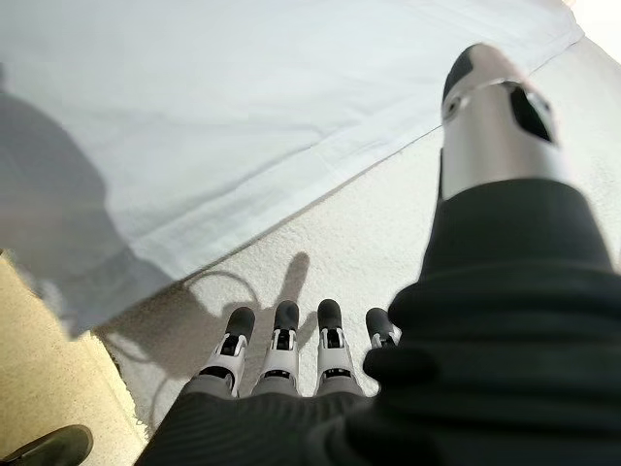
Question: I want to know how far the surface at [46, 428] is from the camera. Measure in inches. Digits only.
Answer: 17.3

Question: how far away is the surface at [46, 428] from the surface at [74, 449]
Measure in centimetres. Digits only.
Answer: 5.4

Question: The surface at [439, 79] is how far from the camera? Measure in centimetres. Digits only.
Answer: 38.3

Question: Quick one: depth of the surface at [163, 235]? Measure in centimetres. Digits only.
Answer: 25.0

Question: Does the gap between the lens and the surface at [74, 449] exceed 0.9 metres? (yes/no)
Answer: no

